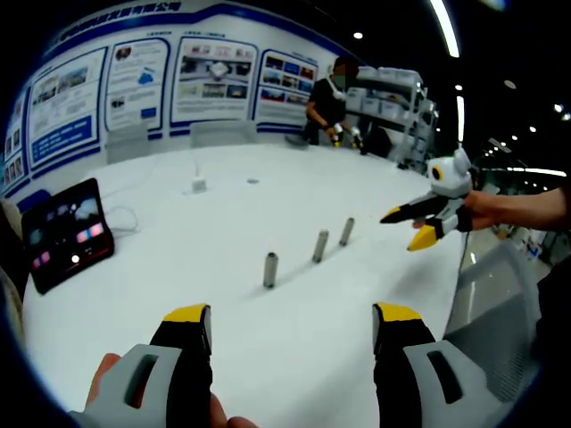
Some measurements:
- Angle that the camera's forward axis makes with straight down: 60°
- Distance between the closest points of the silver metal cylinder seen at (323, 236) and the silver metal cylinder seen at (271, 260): 8.5 cm
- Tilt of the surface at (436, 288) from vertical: 90°
